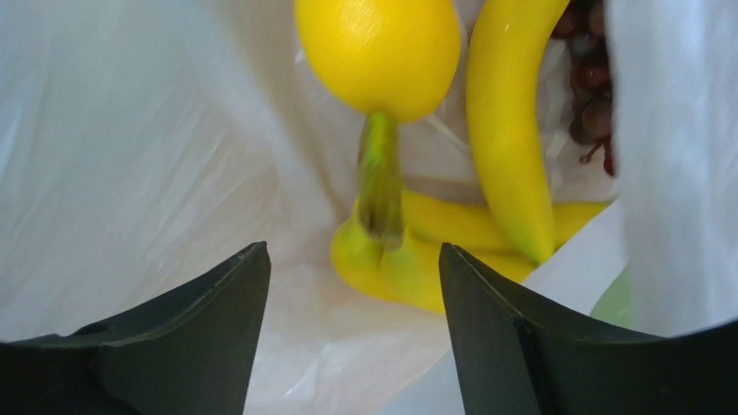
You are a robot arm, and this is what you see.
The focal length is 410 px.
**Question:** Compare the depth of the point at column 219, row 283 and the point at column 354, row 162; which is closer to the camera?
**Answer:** point at column 219, row 283

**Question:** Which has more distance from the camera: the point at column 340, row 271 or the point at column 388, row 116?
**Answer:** point at column 340, row 271

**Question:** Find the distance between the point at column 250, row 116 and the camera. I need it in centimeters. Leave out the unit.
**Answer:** 21.7

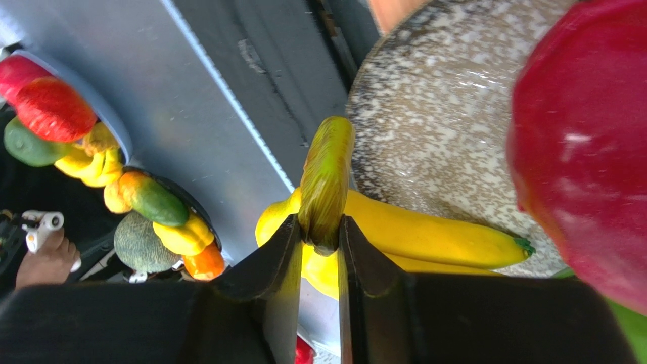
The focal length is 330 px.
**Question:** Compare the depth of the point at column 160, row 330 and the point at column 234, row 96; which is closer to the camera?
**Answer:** point at column 160, row 330

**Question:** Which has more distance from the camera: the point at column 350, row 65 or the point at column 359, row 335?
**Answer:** point at column 350, row 65

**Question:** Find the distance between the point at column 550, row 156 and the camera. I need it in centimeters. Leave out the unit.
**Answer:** 9.8

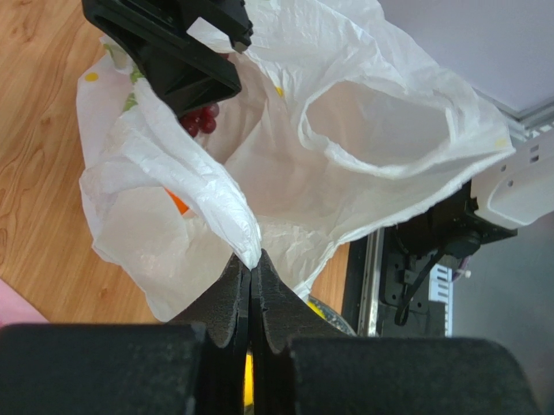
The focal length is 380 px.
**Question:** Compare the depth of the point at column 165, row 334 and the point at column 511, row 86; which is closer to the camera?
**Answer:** point at column 165, row 334

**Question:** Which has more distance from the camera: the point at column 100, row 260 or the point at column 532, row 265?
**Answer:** point at column 532, row 265

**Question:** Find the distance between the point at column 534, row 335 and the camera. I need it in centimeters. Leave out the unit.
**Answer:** 56.6

